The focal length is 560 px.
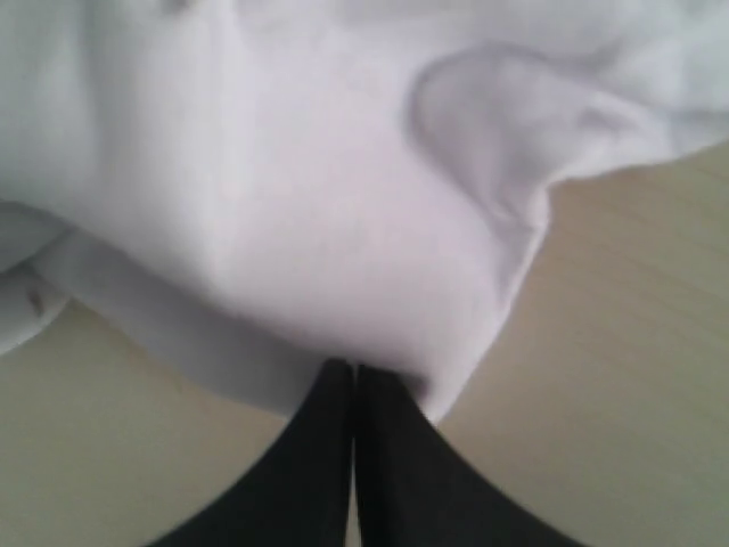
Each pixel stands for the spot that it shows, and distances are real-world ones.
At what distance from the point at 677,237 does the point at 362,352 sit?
0.063 meters

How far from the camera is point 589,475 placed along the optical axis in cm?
10.4

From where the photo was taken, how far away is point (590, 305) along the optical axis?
104 mm

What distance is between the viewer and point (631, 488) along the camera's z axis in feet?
0.336

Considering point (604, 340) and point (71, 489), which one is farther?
point (71, 489)

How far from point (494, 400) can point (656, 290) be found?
3.6 centimetres

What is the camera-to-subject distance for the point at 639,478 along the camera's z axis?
102 mm

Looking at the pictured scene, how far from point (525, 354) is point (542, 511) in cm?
2.9

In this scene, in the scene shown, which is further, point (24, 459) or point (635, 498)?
point (24, 459)

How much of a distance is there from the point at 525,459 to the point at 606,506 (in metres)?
0.016

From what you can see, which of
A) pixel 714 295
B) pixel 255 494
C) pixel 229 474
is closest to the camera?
pixel 255 494

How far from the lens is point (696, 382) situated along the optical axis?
9.9cm

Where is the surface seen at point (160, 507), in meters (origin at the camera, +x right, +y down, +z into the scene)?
(-0.046, 0.058, 0.127)

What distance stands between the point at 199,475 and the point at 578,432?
8.0 cm

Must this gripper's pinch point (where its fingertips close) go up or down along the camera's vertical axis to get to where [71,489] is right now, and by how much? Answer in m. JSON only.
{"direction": "down", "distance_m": 0.024}

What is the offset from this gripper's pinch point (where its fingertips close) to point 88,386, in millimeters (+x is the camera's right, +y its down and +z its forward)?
(-64, 0, 13)

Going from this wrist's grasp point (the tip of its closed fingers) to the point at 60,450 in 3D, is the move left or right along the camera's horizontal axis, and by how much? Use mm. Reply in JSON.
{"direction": "left", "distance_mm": 71}

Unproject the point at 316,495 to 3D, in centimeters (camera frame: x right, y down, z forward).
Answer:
(-0.6, 3.0, 6.9)

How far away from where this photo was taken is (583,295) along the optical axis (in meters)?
0.104

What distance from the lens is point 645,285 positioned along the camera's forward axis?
101 mm

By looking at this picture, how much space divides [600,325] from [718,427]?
0.084 ft

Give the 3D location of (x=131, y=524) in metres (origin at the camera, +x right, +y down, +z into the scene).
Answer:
(-0.053, 0.063, 0.129)

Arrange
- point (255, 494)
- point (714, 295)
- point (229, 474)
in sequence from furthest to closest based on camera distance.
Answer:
point (229, 474) → point (714, 295) → point (255, 494)

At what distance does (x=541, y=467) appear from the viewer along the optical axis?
106 mm

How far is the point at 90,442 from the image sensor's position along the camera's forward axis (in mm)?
132

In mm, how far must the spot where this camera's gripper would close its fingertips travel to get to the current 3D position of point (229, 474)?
34

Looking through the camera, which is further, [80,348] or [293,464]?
[80,348]
